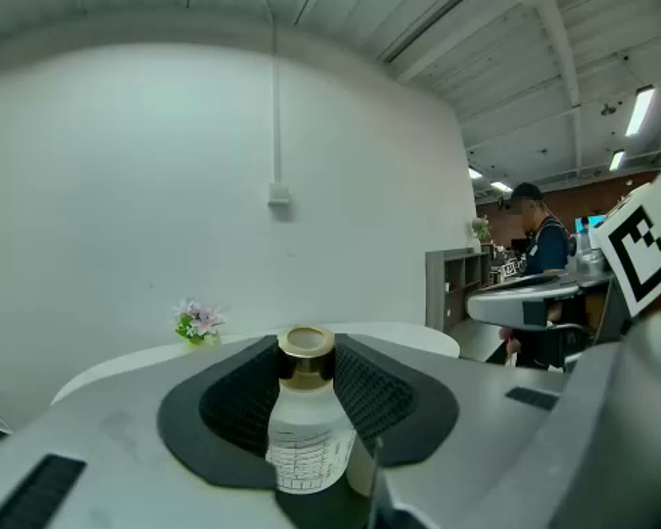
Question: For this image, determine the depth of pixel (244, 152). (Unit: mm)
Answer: about 718 millimeters

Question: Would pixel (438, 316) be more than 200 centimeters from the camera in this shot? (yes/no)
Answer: no

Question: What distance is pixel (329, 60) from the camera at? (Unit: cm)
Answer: about 91.7 centimeters

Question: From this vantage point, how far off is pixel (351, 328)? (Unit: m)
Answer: about 0.831 meters

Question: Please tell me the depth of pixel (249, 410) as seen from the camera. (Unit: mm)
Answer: about 78 millimeters

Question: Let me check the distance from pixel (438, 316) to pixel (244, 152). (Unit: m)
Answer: about 1.394 meters

